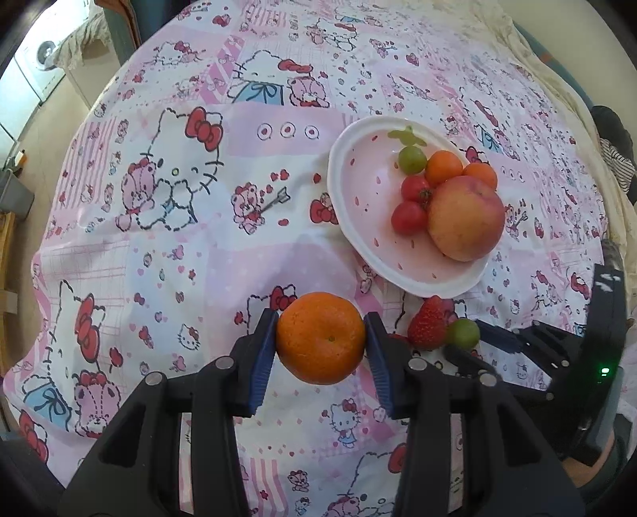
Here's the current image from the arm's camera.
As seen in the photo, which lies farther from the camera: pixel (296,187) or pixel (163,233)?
pixel (296,187)

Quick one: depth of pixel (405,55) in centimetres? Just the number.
30.3

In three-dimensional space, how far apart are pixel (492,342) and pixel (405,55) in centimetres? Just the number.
45.0

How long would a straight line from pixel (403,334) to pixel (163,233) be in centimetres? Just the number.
21.3

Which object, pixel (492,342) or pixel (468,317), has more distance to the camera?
pixel (468,317)

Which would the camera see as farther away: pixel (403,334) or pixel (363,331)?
pixel (403,334)

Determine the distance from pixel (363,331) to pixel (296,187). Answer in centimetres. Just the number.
14.1

